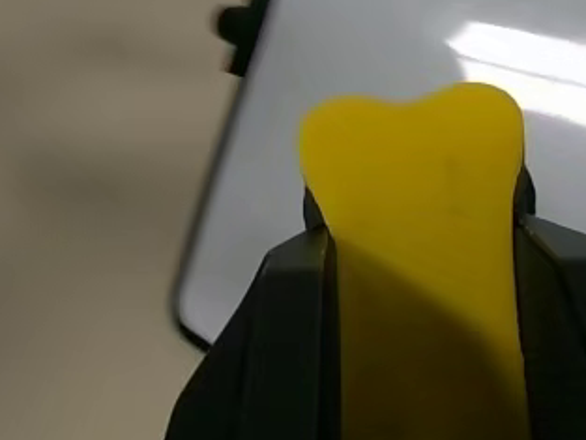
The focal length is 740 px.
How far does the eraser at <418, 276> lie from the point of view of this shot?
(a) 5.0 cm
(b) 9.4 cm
b
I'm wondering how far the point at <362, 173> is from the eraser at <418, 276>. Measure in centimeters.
1.6 cm
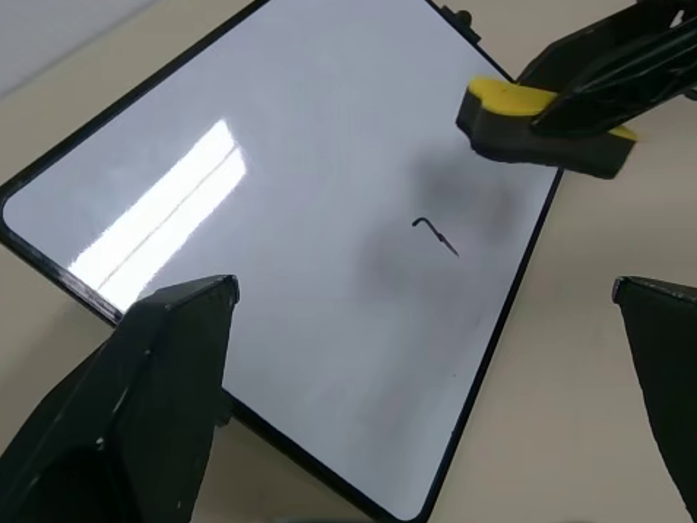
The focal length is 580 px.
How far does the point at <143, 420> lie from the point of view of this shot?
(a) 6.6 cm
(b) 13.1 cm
a
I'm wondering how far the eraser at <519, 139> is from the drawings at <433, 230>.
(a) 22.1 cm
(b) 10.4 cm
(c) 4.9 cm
b
